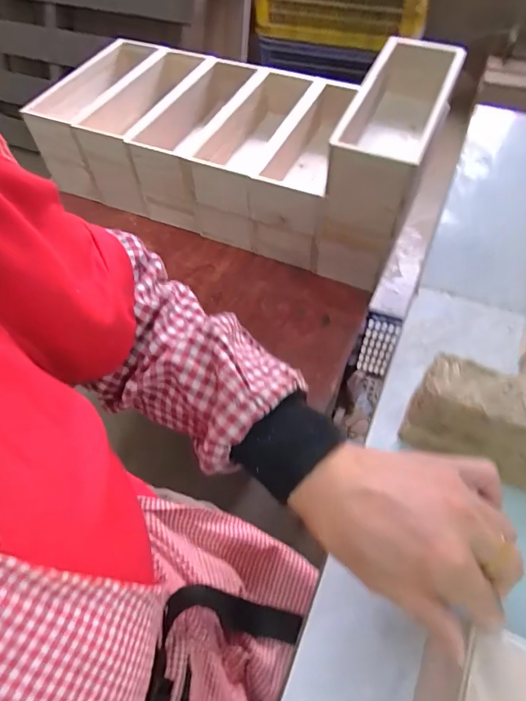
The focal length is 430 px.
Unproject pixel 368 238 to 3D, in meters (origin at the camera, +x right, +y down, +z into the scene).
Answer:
(0.175, -0.186, 0.721)

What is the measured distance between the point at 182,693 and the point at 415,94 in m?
0.91

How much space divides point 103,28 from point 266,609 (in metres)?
1.85

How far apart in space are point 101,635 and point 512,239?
0.58m

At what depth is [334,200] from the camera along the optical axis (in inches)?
26.67

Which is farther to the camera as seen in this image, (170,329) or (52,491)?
(170,329)

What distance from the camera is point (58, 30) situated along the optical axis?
1552 millimetres

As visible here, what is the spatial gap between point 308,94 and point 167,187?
13.37 inches

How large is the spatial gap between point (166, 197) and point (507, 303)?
25.30 inches

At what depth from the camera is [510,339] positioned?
0.45m

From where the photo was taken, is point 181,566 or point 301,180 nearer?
point 181,566

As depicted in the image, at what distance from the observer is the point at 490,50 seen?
5.241ft

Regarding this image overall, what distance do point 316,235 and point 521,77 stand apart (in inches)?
58.48

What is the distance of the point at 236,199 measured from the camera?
0.78 m

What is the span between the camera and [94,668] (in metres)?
0.15

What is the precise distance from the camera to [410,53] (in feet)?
2.46

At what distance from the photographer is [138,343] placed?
29.0cm

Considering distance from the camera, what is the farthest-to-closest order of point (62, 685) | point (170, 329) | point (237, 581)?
point (237, 581), point (170, 329), point (62, 685)

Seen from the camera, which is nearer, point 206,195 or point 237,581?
point 237,581

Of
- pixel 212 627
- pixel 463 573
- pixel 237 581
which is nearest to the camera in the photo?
pixel 463 573

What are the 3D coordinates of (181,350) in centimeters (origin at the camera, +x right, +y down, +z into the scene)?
(-5.1, 0.0, 27.2)

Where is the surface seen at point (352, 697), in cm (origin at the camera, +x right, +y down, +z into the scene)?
(6.4, 24.7, 30.9)

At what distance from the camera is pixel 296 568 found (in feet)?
1.37
